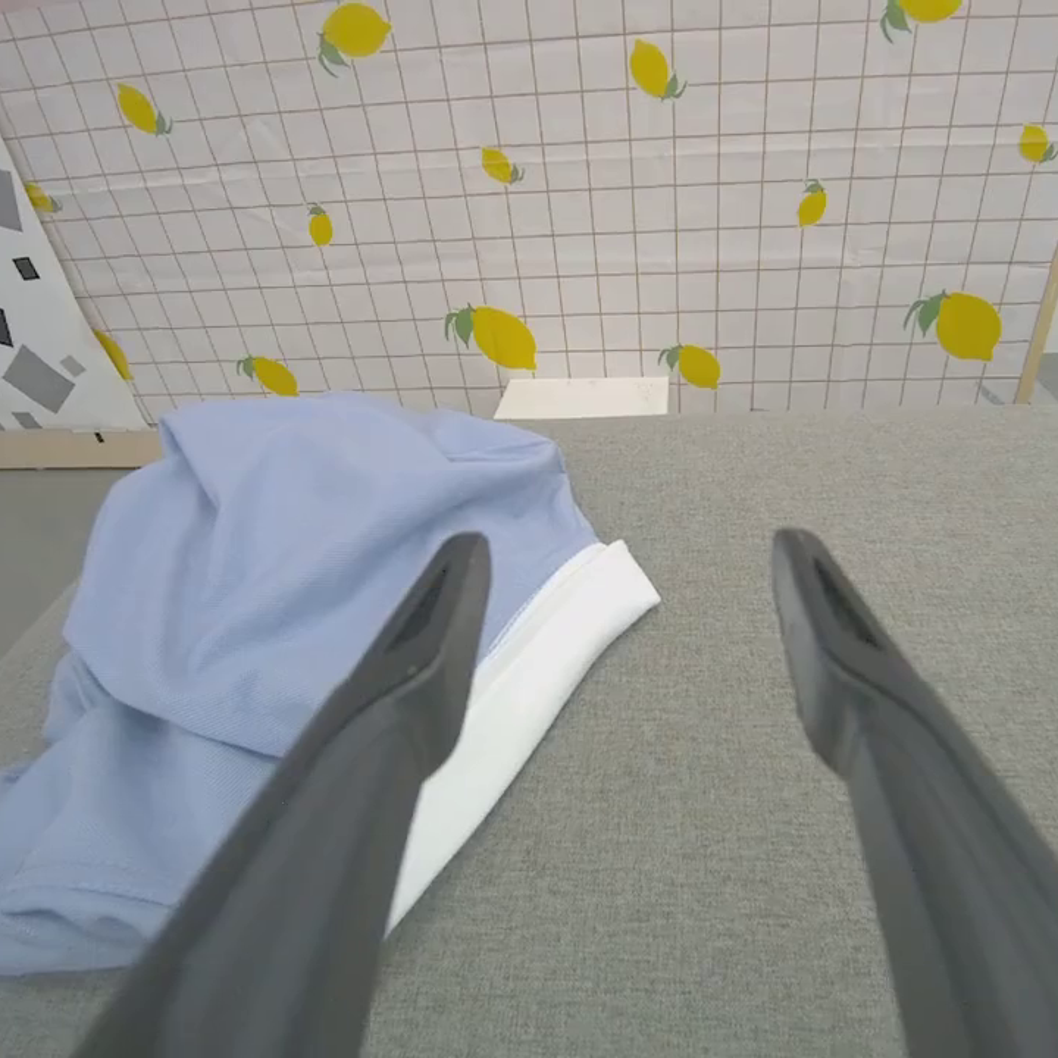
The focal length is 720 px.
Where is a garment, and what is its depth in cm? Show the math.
Position in the image: (282, 589)
Opposite edges: (42, 971), (483, 421)
Apparent size = sqrt((483 - 42)^2 + (971 - 421)^2) = 705 px
Actual size: about 25.0 cm
Distance from the camera = focal length * actual size / apparent size = 720 * 25.0 / 705 = 25.5 cm
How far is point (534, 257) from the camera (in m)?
0.881
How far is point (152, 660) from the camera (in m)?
0.224
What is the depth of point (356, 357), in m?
0.985
